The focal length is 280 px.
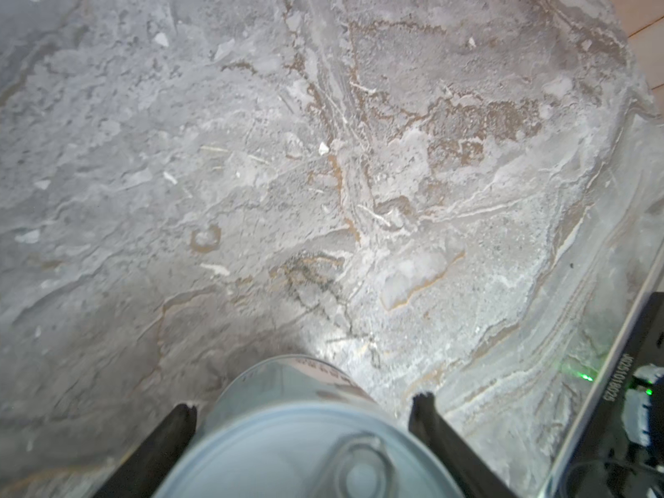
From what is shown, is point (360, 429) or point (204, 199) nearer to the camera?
point (360, 429)

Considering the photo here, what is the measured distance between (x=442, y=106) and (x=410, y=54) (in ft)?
0.117

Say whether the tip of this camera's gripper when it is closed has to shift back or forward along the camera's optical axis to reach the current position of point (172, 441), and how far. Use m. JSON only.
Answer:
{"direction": "back", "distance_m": 0.019}

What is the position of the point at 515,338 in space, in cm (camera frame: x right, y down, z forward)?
(12.0, 5.6, 20.1)

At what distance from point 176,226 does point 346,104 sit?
0.109m

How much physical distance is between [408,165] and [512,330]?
4.92 inches

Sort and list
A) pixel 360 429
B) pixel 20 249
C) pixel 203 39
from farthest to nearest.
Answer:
1. pixel 203 39
2. pixel 20 249
3. pixel 360 429

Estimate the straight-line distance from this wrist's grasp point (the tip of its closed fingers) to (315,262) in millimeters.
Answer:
68

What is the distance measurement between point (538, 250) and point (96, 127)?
0.892ft

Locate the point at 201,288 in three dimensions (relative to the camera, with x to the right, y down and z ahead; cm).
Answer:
(-5.8, 1.6, 11.7)

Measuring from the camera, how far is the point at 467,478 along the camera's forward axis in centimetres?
6.6

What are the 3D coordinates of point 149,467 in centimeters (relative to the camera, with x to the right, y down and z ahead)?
(-4.5, 5.0, 6.2)

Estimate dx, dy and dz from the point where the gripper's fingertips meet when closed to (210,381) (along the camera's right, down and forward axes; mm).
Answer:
(-41, 0, 23)

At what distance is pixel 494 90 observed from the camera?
21.5 centimetres

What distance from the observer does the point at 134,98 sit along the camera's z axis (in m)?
0.111

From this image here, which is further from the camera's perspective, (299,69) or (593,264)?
(593,264)

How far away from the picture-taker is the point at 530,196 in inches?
8.73

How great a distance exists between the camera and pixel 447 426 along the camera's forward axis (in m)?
0.083

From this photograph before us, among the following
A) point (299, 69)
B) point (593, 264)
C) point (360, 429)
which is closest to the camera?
point (360, 429)

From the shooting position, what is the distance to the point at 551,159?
23.6cm

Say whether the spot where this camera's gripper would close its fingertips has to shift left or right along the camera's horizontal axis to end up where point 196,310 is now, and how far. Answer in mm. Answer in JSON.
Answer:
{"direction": "left", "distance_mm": 47}

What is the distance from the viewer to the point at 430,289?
17.3cm

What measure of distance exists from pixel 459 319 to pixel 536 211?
0.105m

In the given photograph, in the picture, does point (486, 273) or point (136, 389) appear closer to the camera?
point (136, 389)

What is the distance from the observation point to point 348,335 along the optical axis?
0.480ft

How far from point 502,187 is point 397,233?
0.095 metres

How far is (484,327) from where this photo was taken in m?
0.189
